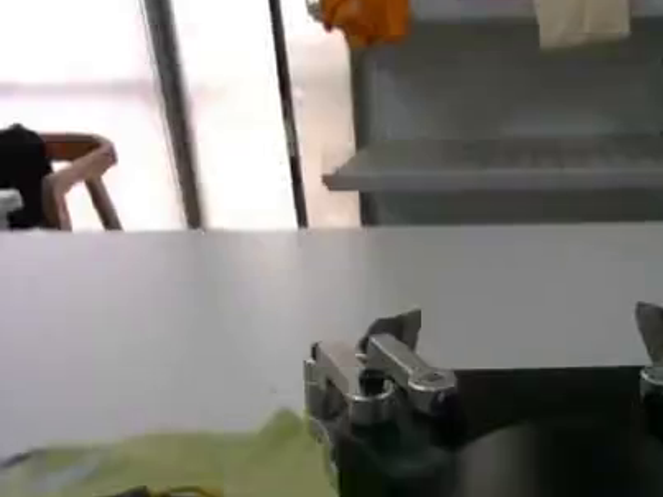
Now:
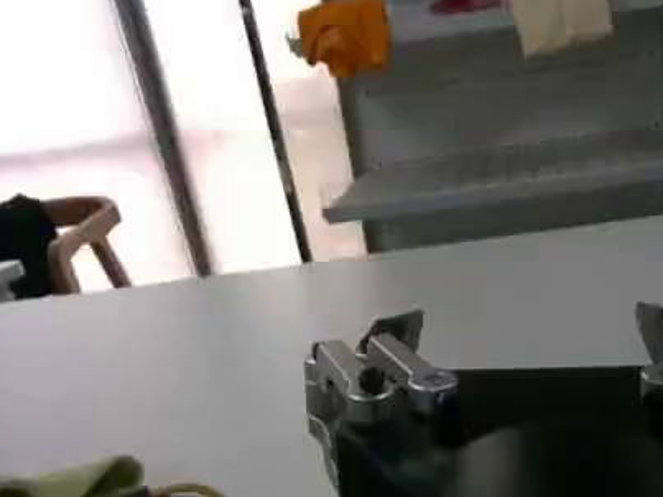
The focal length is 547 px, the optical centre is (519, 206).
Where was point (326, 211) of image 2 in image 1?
[326, 178]
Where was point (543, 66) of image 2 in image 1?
[558, 60]
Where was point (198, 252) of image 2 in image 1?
[191, 203]
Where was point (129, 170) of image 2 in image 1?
[129, 112]
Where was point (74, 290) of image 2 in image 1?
[66, 227]
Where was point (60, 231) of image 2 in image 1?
[55, 165]
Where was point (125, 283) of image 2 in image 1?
[116, 226]
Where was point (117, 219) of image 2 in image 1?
[113, 161]
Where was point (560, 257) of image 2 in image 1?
[558, 252]
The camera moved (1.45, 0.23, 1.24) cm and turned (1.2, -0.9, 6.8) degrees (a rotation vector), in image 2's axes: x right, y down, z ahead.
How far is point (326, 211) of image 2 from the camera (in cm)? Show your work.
Match in image 1: (326, 178)
Lens distortion: small
Without the rotation = (326, 178) rotated by (-1.2, 0.9, -6.8) degrees = (334, 212)
Parallax in x = 334 − 326 = 8 px, too small to triangulate
Depth ≈ 121.3 cm
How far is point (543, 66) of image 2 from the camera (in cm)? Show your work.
Match in image 1: (558, 60)
Lens distortion: small
Without the rotation = (558, 60) rotated by (-1.2, 0.9, -6.8) degrees = (550, 68)
Parallax in x = 550 − 543 = 7 px, too small to triangulate
Depth ≈ 148.3 cm
